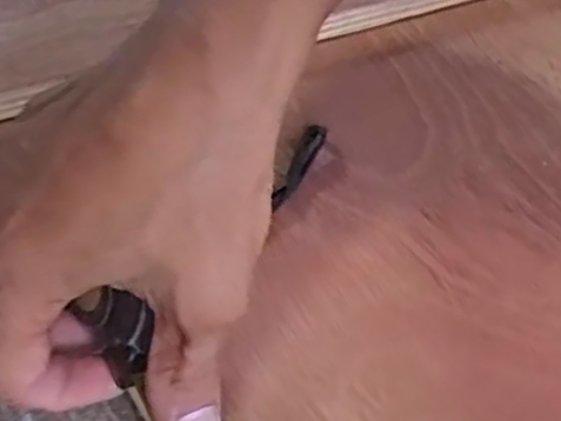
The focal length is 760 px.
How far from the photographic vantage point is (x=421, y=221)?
1.168 feet

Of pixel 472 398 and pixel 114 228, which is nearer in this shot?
pixel 114 228

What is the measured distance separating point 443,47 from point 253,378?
0.266 meters

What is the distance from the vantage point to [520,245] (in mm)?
341

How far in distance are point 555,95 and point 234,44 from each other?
272mm

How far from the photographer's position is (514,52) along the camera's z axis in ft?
1.519

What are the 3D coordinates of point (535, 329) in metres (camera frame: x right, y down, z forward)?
(0.106, 0.050, 0.304)

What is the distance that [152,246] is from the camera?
0.230 m

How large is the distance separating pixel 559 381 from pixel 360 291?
0.294ft

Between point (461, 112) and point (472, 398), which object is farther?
point (461, 112)

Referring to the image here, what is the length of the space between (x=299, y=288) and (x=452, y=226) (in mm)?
81

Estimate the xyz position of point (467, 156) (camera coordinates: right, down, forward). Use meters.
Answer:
(0.099, -0.028, 0.389)

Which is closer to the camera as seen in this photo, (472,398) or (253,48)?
(253,48)

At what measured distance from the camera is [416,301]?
32.0 cm

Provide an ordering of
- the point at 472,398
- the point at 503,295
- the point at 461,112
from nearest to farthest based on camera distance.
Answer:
the point at 472,398 → the point at 503,295 → the point at 461,112

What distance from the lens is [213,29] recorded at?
0.225 metres

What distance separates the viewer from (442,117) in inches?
16.25

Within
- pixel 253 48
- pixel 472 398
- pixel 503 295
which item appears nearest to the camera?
pixel 253 48

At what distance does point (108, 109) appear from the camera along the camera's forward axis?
0.759 feet

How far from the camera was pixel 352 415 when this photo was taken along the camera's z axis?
28.1cm

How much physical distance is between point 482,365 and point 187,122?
15.4cm

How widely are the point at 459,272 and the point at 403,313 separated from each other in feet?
0.114

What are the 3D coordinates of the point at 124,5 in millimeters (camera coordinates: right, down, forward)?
(-93, -124, 470)
